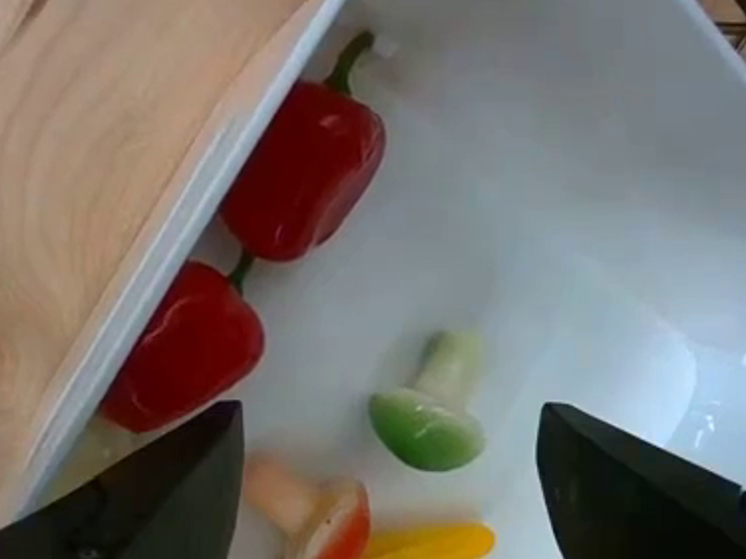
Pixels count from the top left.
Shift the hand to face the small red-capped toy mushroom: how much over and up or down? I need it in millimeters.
8mm left and 51mm down
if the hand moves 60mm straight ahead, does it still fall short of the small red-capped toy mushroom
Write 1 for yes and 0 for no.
0
